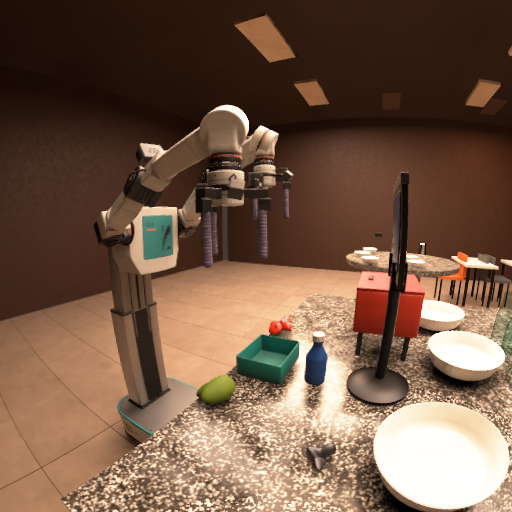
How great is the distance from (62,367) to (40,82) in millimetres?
4366

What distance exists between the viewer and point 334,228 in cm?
645.7

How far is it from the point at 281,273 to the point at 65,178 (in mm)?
5028

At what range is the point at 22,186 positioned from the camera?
2.853m

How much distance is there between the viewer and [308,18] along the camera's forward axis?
2.330m

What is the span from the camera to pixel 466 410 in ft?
1.118

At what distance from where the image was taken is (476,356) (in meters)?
0.589

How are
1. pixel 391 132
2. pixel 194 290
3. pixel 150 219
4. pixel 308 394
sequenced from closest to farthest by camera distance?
pixel 308 394
pixel 150 219
pixel 194 290
pixel 391 132

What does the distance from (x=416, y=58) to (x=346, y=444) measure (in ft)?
15.548

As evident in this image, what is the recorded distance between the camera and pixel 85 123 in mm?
3683

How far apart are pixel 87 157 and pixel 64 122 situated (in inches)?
32.01

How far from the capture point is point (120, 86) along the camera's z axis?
12.532 ft

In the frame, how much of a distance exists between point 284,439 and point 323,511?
0.598 feet

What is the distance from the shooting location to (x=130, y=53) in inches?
112.21

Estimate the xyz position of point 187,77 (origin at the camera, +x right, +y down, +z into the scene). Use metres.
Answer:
(-1.235, -3.217, 3.905)

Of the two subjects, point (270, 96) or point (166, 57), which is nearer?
point (166, 57)

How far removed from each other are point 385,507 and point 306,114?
690.6 cm

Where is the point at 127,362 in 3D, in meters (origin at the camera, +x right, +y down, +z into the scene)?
(-0.706, 0.585, 1.255)

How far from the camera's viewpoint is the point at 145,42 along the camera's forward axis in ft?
8.719

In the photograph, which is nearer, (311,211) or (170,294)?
(170,294)

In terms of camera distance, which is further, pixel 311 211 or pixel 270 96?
pixel 311 211

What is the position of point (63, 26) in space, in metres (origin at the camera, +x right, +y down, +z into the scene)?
(-2.430, -2.897, 1.771)

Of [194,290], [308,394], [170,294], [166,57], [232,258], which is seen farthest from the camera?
[232,258]
